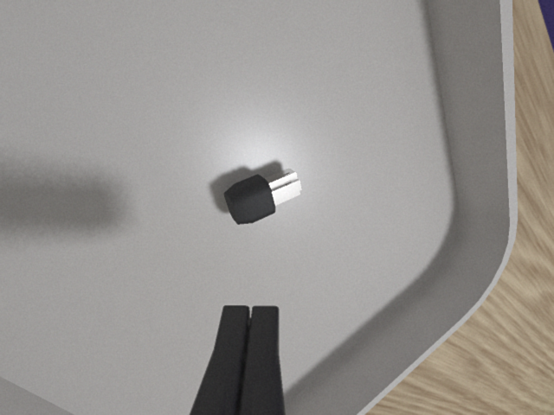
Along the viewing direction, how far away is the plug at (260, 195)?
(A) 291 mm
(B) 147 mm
B
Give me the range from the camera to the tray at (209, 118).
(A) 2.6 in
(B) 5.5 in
B
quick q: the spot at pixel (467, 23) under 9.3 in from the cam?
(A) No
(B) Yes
B
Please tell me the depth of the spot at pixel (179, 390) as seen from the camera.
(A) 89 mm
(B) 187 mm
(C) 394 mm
B
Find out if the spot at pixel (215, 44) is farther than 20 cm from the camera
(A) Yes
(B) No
B
